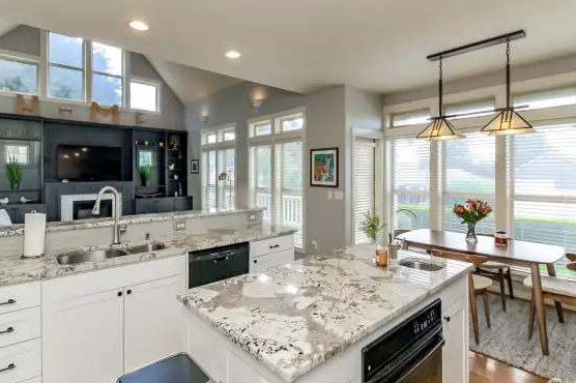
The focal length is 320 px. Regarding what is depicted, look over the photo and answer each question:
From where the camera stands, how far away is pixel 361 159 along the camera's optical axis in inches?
196

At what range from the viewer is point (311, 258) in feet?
7.21

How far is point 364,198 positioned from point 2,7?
455cm

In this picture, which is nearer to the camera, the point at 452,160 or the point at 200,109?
the point at 452,160

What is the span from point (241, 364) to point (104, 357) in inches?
59.2

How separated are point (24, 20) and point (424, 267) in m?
3.77

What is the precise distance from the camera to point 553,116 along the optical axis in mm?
3633

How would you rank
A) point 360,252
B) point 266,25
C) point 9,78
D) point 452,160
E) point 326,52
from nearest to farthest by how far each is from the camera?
1. point 360,252
2. point 266,25
3. point 326,52
4. point 452,160
5. point 9,78

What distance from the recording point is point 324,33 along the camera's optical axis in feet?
9.79

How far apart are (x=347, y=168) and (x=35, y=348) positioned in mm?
3869

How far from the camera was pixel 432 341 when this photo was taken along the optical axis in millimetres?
1541

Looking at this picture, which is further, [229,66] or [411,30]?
[229,66]

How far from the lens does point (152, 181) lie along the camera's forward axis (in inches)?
322

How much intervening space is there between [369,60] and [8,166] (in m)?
6.97

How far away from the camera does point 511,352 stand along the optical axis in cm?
268

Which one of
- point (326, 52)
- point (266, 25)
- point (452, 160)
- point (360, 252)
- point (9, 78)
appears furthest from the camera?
point (9, 78)

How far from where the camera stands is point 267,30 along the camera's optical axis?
2.93 metres

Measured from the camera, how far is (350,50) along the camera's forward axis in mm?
3398

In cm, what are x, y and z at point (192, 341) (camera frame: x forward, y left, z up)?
(150, 44, -69)

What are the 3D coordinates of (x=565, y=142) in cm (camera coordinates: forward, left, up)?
(360, -320, 57)

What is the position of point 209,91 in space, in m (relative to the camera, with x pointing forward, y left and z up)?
(7.29, 1.80, 2.31)

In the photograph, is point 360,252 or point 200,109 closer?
point 360,252

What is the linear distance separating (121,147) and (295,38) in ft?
20.3
